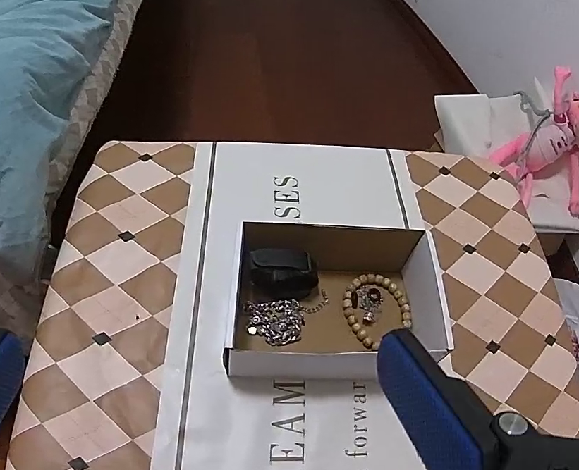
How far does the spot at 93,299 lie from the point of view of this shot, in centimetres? 39.0
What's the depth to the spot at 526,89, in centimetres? 108.6
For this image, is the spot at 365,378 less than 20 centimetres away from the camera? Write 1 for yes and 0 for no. 0
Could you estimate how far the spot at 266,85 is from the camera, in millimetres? 1381
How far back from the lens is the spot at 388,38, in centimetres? 168.2
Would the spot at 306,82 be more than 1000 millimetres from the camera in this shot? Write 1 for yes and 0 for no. 1
